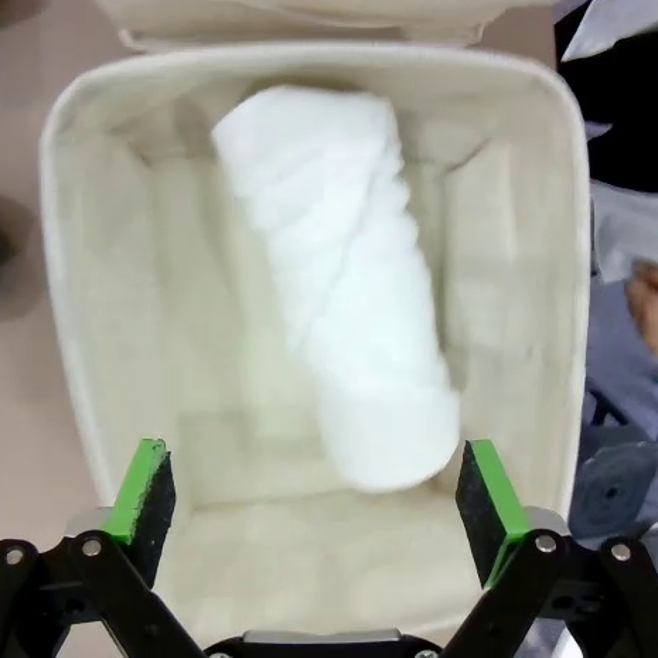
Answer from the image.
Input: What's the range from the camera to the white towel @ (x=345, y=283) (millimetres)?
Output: Maybe 227 millimetres.
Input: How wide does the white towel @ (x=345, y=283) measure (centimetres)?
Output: I'd put it at 8 centimetres.
